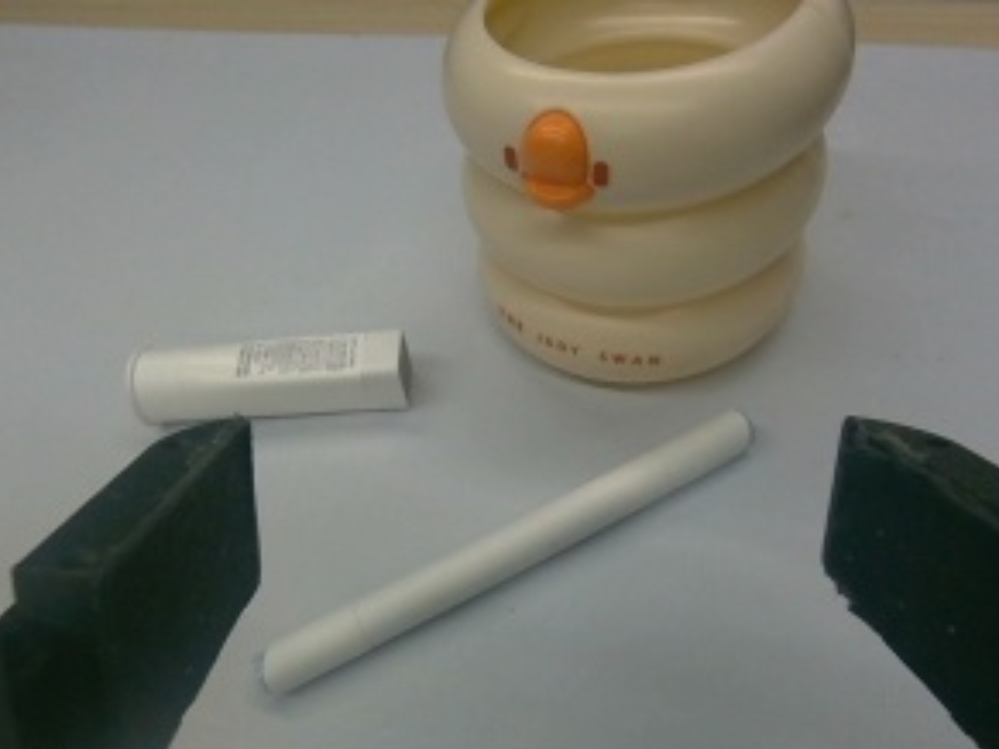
Between the cream ringed pen holder and the short white tube, the one closer to the camera is the cream ringed pen holder.
In terms of distance to the camera, between the orange duck-bill knob and the white pen the larger belongs to the white pen.
From the cream ringed pen holder seen at (647,183) to the white pen seen at (513,551) it is 10 cm.
